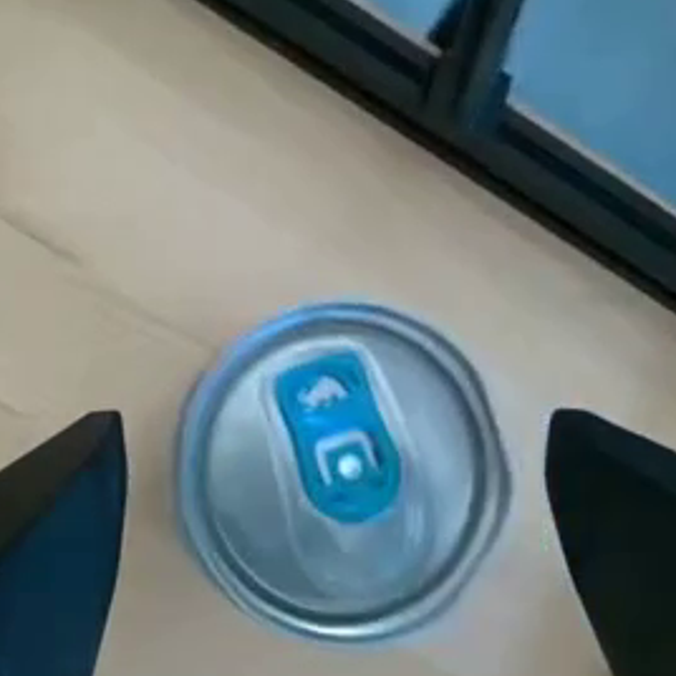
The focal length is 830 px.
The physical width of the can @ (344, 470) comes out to 10.7 cm.
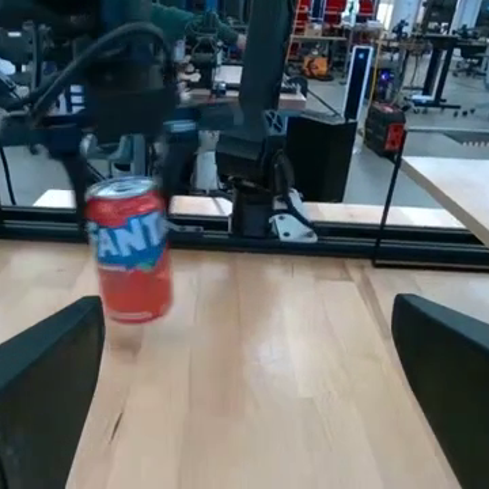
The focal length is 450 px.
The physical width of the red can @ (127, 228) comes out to 5.9 cm.
